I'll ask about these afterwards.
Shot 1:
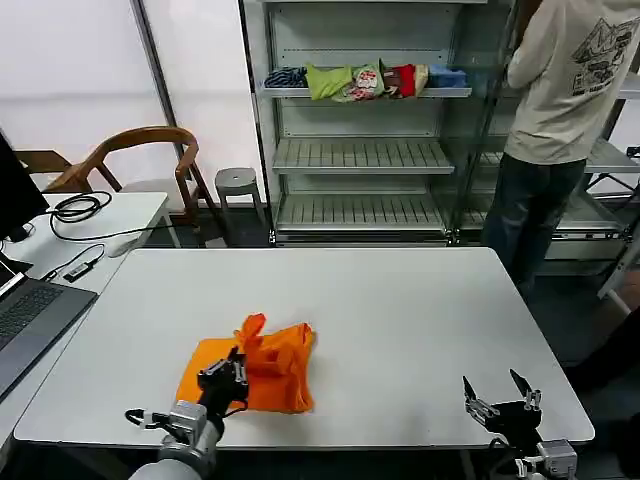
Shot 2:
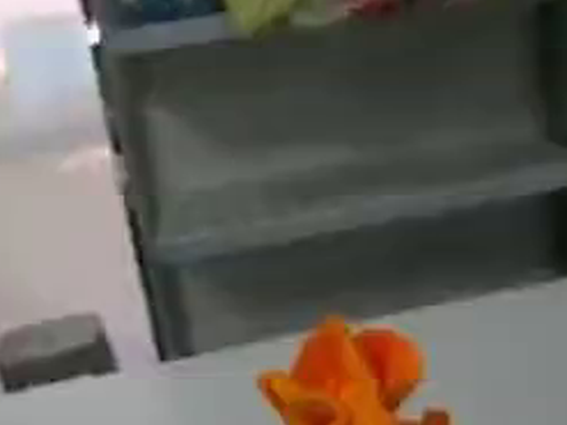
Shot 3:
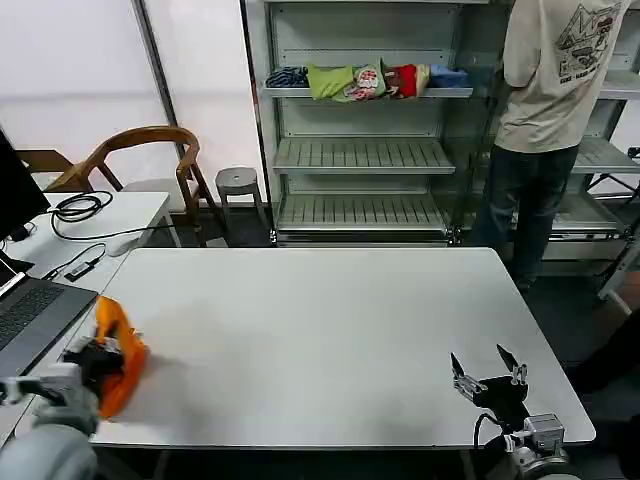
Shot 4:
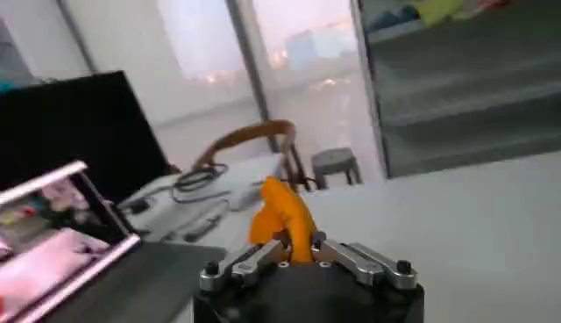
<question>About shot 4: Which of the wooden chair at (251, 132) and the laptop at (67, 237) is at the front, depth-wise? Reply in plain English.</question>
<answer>Pretty sure it's the laptop.</answer>
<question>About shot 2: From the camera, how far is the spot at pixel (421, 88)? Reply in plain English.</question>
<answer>Close to 173 cm.</answer>
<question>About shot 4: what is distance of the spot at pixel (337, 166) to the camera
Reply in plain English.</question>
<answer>It's 165 cm away.</answer>
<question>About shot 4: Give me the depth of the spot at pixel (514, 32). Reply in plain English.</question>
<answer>About 134 cm from the camera.</answer>
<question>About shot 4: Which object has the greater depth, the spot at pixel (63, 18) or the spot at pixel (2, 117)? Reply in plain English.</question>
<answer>The spot at pixel (63, 18) is more distant.</answer>
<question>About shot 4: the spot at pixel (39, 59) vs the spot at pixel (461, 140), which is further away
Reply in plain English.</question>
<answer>I'd go with the spot at pixel (39, 59).</answer>
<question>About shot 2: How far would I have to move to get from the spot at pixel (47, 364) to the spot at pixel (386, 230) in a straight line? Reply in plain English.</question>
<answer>Approximately 81 cm.</answer>
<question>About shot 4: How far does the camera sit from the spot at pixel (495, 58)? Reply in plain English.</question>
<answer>Close to 139 cm.</answer>
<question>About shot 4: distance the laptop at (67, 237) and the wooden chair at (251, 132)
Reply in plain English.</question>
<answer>About 134 cm.</answer>
